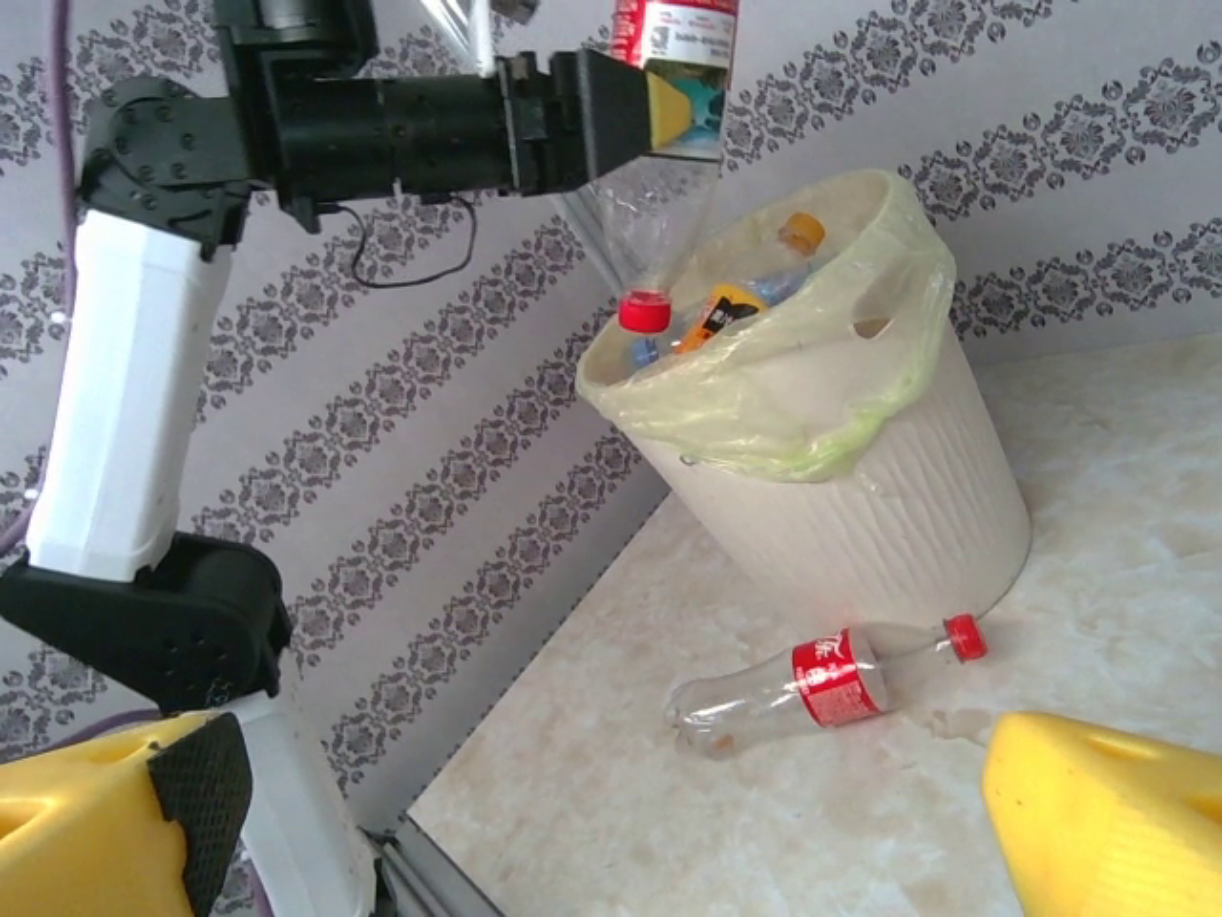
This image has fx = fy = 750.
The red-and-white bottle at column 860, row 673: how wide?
~6.1 centimetres.
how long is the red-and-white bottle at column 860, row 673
~23.6 centimetres.
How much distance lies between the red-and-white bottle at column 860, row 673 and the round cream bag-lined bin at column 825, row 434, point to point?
~17.4 centimetres.
